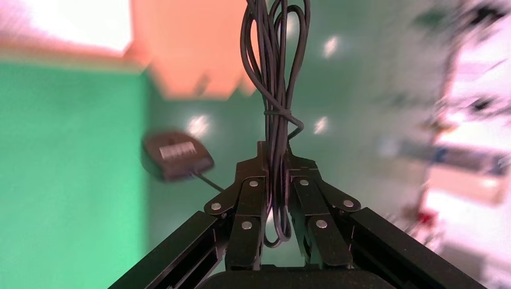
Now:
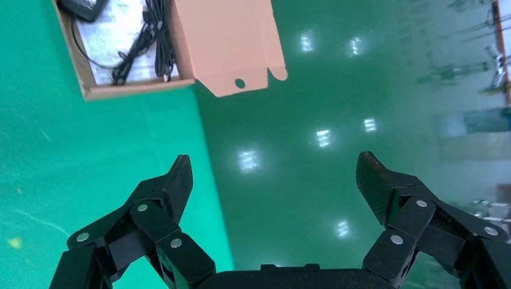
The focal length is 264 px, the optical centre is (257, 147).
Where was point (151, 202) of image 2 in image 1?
on the gripper
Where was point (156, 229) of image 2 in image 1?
on the gripper
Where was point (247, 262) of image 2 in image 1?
hidden
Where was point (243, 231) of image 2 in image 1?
hidden
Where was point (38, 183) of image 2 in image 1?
out of view
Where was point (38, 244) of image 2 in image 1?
out of view
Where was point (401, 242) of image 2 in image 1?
on the gripper
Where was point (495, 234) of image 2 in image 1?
on the gripper
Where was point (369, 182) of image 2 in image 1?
on the gripper
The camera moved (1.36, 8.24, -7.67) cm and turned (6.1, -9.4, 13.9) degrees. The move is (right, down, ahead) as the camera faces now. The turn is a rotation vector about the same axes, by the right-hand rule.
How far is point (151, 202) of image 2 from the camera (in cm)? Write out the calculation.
Match in image 1: it moves with the camera, so can't triangulate
Estimated depth: about 10.3 cm
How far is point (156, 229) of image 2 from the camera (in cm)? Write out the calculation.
Match in image 1: it moves with the camera, so can't triangulate
Estimated depth: about 8.8 cm
